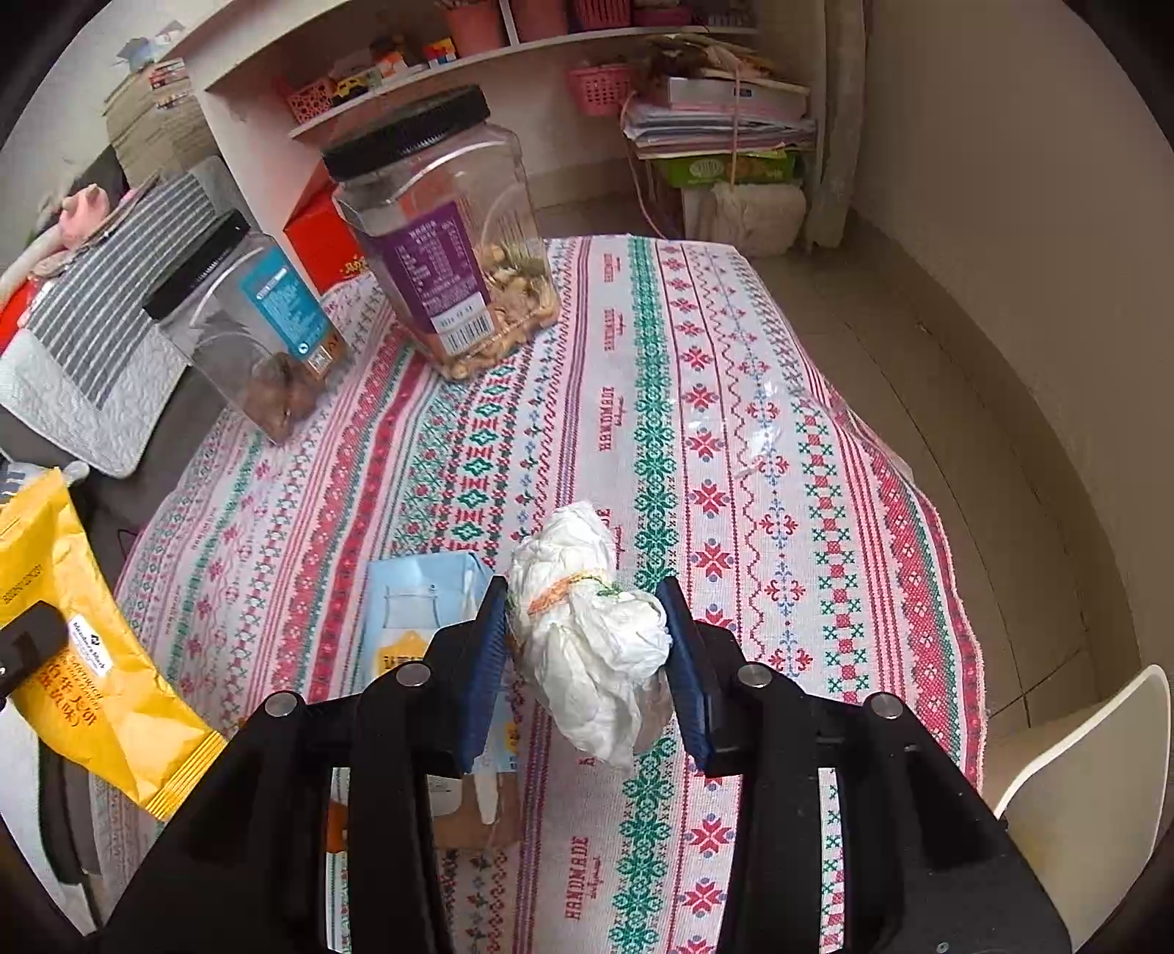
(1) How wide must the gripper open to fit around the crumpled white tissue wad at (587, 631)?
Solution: Around 3.4 cm across.
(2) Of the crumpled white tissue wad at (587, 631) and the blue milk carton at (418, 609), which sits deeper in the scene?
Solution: The farther one is the blue milk carton.
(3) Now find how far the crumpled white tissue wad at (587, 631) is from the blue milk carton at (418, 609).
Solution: About 9.4 cm.
